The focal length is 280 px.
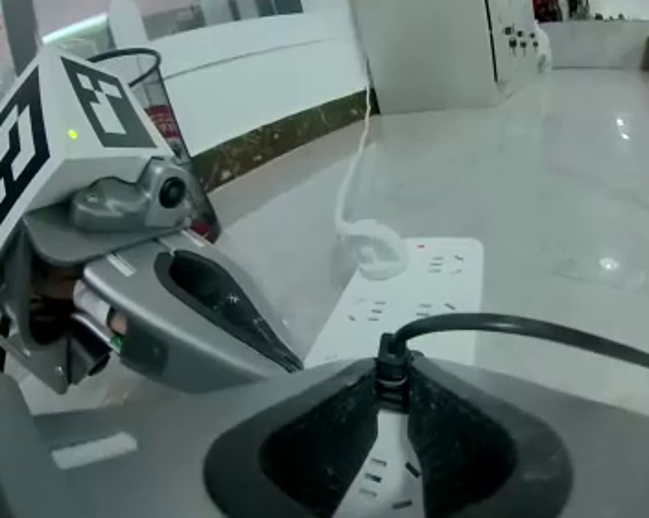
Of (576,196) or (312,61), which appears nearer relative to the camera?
(576,196)

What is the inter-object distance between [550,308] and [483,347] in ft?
0.173

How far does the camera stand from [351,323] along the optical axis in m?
0.186

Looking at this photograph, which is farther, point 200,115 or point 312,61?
point 312,61

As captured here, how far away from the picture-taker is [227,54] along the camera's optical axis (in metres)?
0.578

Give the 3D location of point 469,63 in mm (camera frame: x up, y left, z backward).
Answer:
(516, -356, -550)

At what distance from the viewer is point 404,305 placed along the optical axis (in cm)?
17.8

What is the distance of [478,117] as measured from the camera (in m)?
0.527

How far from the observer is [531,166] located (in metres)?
0.274

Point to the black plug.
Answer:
(389, 354)

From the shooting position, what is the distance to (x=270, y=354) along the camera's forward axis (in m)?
0.128

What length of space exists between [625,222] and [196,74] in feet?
2.612

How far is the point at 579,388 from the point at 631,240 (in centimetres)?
14.4

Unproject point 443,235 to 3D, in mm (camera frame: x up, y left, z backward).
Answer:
(21, -108, -237)

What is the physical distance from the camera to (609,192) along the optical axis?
181mm

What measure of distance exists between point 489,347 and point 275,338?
11.8cm

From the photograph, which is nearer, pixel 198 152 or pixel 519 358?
pixel 519 358

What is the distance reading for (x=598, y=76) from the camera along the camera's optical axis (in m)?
0.671
